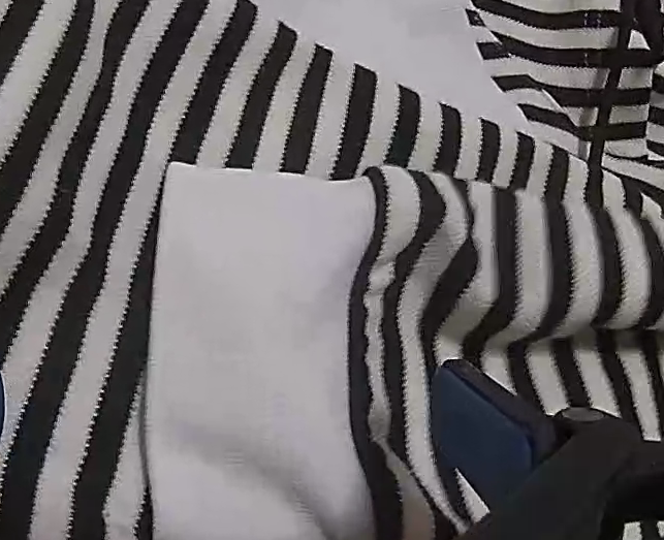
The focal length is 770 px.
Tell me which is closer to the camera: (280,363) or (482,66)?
(280,363)

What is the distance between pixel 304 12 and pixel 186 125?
0.07 m

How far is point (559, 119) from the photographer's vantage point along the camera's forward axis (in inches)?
11.49

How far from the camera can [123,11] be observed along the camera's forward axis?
202 millimetres

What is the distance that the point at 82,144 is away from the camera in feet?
0.61

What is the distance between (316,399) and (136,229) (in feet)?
0.20

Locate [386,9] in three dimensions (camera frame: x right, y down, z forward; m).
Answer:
(0.022, -0.096, 0.275)

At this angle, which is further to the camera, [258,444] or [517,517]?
[258,444]

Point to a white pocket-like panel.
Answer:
[259,371]

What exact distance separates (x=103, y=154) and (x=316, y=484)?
97mm

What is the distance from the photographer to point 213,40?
217mm

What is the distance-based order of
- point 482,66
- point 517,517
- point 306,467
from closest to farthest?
point 517,517 → point 306,467 → point 482,66

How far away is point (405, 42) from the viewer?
0.27 meters

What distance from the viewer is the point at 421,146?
0.23 meters

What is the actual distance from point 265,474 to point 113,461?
0.03m

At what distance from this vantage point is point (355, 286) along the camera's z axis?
0.19m

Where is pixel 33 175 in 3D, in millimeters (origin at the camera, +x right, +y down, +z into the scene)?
(-72, -22, 176)

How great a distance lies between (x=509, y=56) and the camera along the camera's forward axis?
29.9 centimetres
